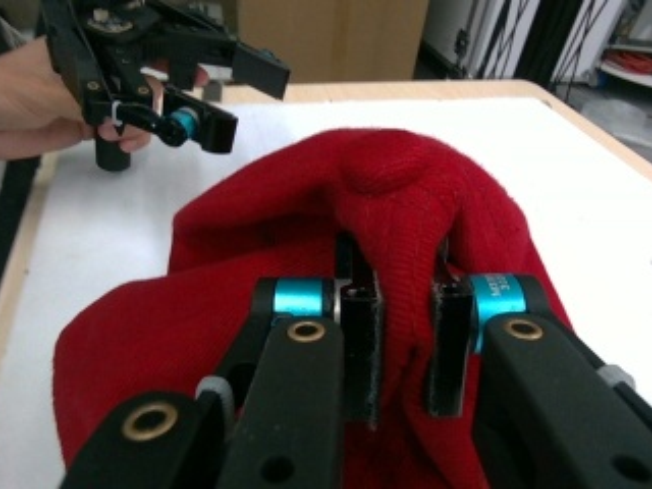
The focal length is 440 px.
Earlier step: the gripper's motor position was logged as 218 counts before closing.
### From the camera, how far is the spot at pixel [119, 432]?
5.3 cm.

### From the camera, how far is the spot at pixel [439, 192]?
9.5 cm.

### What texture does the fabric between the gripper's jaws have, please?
A ribbed knit texture

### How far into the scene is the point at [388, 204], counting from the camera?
9.4 cm.

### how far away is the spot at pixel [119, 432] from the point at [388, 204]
6.3 cm.

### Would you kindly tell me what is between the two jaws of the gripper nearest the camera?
A fold of red fabric is between the two jaws.

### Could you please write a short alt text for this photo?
A black gripper holds a piece of red fabric above a white-topped table while a hand holds another gripper nearby.

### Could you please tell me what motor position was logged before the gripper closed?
The logged motor position was 218 counts.

